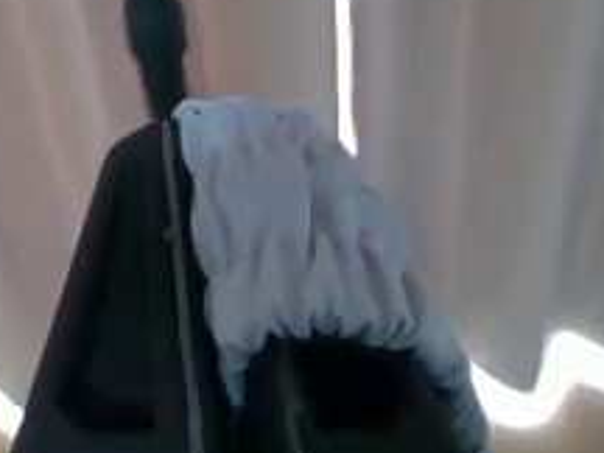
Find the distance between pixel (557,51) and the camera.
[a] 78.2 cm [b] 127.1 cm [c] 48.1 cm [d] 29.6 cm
[a]
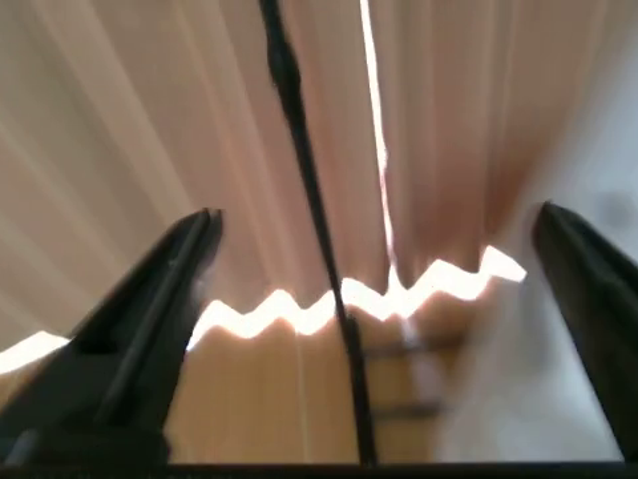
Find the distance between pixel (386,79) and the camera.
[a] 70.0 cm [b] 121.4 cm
[a]
